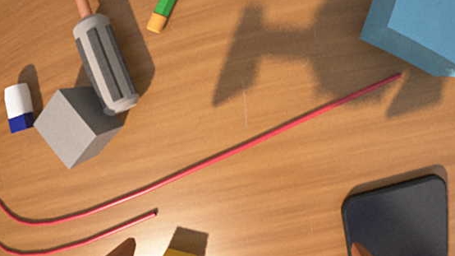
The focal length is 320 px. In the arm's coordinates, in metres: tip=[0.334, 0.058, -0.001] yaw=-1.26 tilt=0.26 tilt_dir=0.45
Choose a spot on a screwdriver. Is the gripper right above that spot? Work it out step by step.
Screwdriver: at (102, 55)
Where the gripper would land: (250, 196)
Error right in the picture ≈ -0.079 m
Error up in the picture ≈ 0.083 m
Picture right, in the arm's axes = (cos(yaw), sin(yaw)) = (cos(-1.26), sin(-1.26)) = (0.306, -0.952)
Picture up, in the arm's axes = (-sin(yaw), cos(yaw)) = (0.952, 0.306)
Move = error right × picture right + error up × picture up = -0.079 × (0.306, -0.952) + 0.083 × (0.952, 0.306) = (0.055, 0.101) m
Goal = tip + move = (0.334, 0.058) + (0.055, 0.101) = (0.389, 0.159) m
Length of the move = √(0.055² + 0.101²) = 0.115 m
Lined up (within 0.02 m)? 0.115 ≥ 0.02, so no
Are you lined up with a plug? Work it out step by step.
Plug: at (19, 108)
Where the gripper would land: (250, 196)
Error right in the picture ≈ -0.151 m
Error up in the picture ≈ 0.058 m
Picture right, in the arm's axes = (cos(yaw), sin(yaw)) = (cos(-1.26), sin(-1.26)) = (0.306, -0.952)
Picture up, in the arm's axes = (-sin(yaw), cos(yaw)) = (0.952, 0.306)
Move = error right × picture right + error up × picture up = -0.151 × (0.306, -0.952) + 0.058 × (0.952, 0.306) = (0.009, 0.161) m
Goal = tip + move = (0.334, 0.058) + (0.009, 0.161) = (0.343, 0.219) m
Length of the move = √(0.009² + 0.161²) = 0.161 m
Lined up (within 0.02 m)? 0.161 ≥ 0.02, so no
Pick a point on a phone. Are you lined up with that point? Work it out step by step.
Phone: at (404, 240)
Where the gripper would land: (250, 196)
Error right in the picture ≈ 0.099 m
Error up in the picture ≈ -0.025 m
Picture right, in the arm's axes = (cos(yaw), sin(yaw)) = (cos(-1.26), sin(-1.26)) = (0.306, -0.952)
Picture up, in the arm's axes = (-sin(yaw), cos(yaw)) = (0.952, 0.306)
Move = error right × picture right + error up × picture up = 0.099 × (0.306, -0.952) + (-0.025) × (0.952, 0.306) = (0.006, -0.102) m
Goal = tip + move = (0.334, 0.058) + (0.006, -0.102) = (0.340, -0.044) m
Length of the move = √(0.006² + (-0.102)²) = 0.102 m
Lined up (within 0.02 m)? 0.102 ≥ 0.02, so no
